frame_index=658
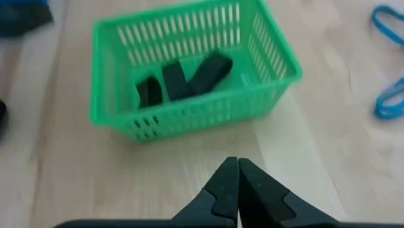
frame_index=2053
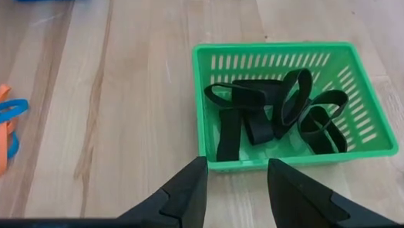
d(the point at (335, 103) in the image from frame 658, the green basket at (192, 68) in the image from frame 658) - 14.1 cm
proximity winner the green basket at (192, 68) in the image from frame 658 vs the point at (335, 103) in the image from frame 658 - The point at (335, 103) in the image from frame 658
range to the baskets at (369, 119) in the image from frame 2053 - 20.0 cm
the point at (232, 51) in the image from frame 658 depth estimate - 26.4 cm
